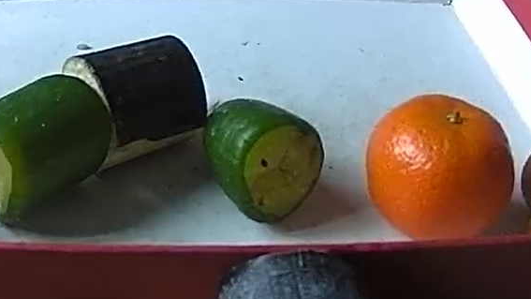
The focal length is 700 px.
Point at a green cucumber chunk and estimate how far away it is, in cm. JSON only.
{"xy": [39, 140], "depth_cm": 17.8}
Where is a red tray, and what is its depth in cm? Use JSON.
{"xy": [420, 13], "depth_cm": 29.7}
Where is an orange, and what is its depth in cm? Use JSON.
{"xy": [440, 173], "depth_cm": 17.2}
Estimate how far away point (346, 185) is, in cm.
21.1
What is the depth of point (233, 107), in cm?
19.2
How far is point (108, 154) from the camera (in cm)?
19.4
